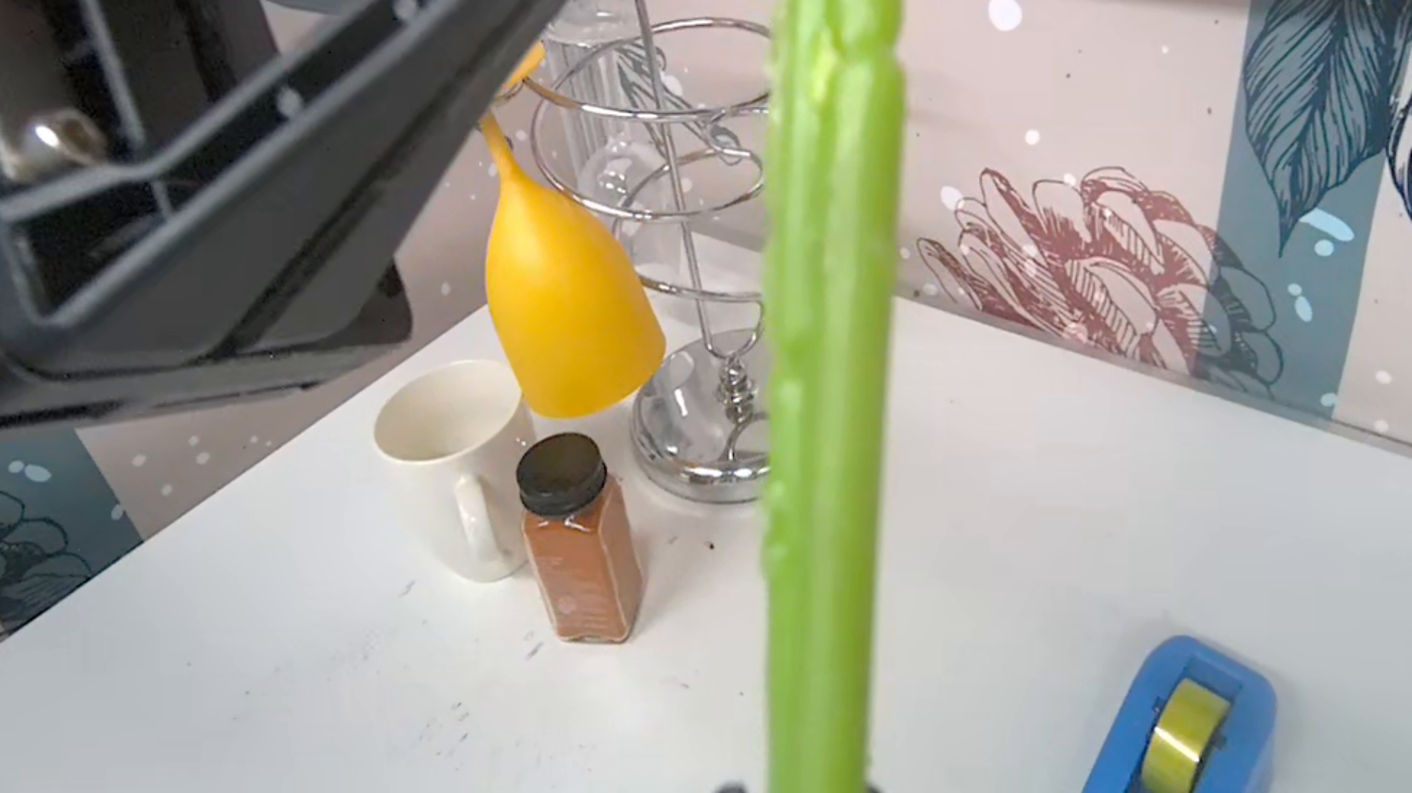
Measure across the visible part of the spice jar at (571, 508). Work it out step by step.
Actual span: about 11.0 cm
Endpoints: (554, 436), (604, 642)
Apparent span = sqrt((604 - 554)^2 + (642 - 436)^2) = 212 px
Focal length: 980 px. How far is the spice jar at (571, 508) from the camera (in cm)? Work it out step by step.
Distance from the camera = focal length * actual span / apparent span = 980 * 11.0 / 212 = 50.8 cm
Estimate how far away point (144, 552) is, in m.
0.616
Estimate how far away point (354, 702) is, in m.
0.513
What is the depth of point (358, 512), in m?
0.625
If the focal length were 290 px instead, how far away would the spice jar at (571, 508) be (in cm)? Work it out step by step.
Distance from the camera = focal length * actual span / apparent span = 290 * 11.0 / 212 = 15.0 cm
